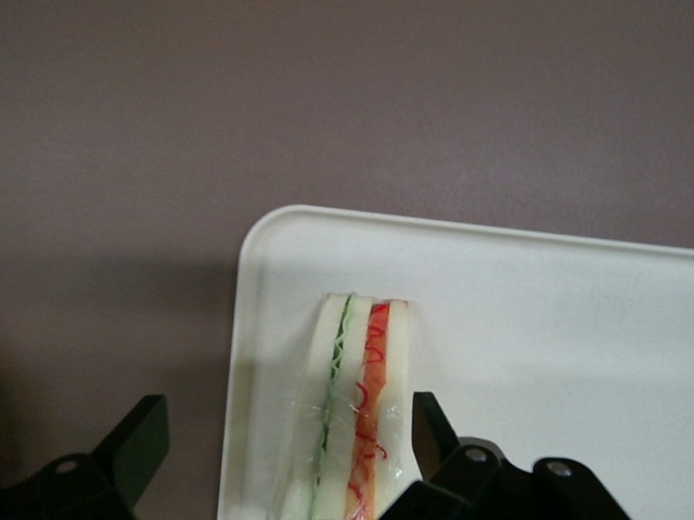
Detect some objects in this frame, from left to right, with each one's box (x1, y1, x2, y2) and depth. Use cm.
white tray: [218, 206, 694, 520]; 24.7 cm
wrapped sandwich: [269, 295, 409, 520]; 18.3 cm

